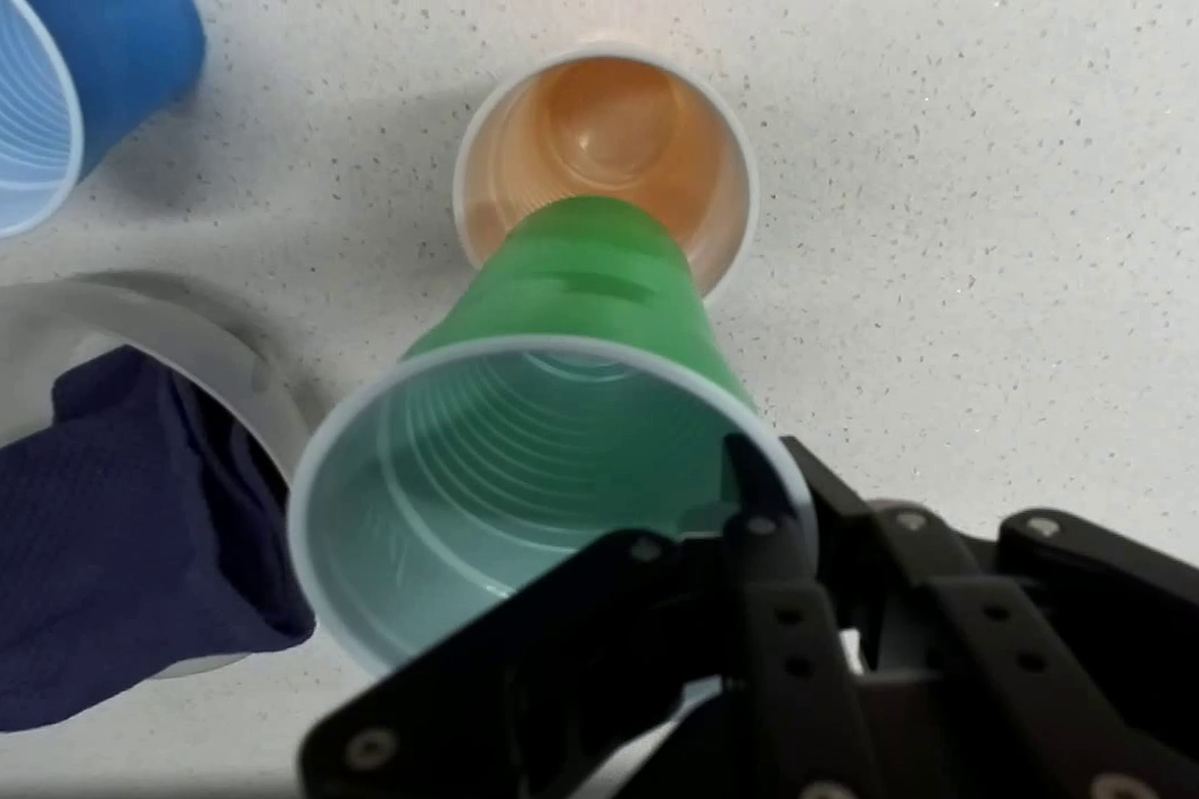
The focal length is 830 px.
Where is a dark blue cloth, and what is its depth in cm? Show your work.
Position in the image: (91, 548)
Opposite edges: (53, 420), (138, 682)
Span in pixels = sqrt((138 - 53)^2 + (682 - 420)^2) = 275 px
True span ≈ 13.0 cm
Distance = focal length * true span / span in pixels = 830 * 13.0 / 275 = 39.2 cm
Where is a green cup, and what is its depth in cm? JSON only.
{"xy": [546, 422], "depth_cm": 22.8}
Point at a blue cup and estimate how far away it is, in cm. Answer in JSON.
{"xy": [25, 77], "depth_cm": 30.1}
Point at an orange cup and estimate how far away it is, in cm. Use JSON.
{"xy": [601, 123], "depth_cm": 34.5}
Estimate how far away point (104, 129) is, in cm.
26.1
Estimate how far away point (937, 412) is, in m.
0.421
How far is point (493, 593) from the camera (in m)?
0.188
